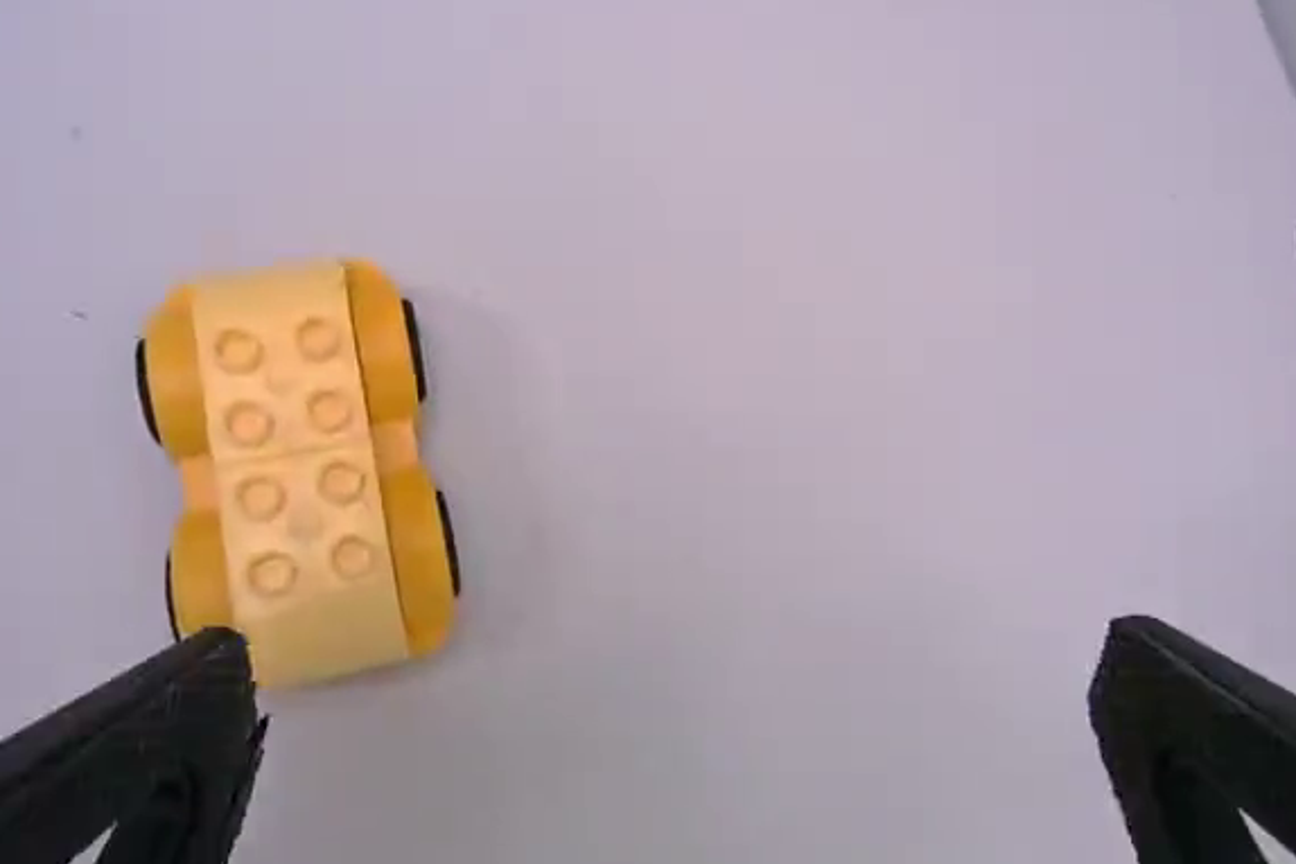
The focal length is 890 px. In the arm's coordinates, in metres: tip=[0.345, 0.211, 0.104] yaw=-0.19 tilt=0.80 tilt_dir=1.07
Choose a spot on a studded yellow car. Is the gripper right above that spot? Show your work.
Studded yellow car: pixel (281, 377)
Going straight down, the gripper lands at: (517, 642)
Gap right in the picture ~ -0.057 m
Gap up in the picture ~ 0.055 m
Picture right, in the arm's axes = (cos(yaw), sin(yaw)) = (cos(-0.19), sin(-0.19)) = (0.982, -0.189)
Picture up, in the arm's axes = (-sin(yaw), cos(yaw)) = (0.189, 0.982)
Move = gap right * picture right + gap up * picture up = -0.057 * (0.982, -0.189) + 0.055 * (0.189, 0.982) = (-0.046, 0.065) m
New position = tip + move = (0.345, 0.211) + (-0.046, 0.065) = (0.299, 0.276) m
Distance to move = sqrt((-0.046)**2 + 0.065**2) = 0.080 m
Lined up (within 0.02 m)? 0.080 >= 0.02, so no
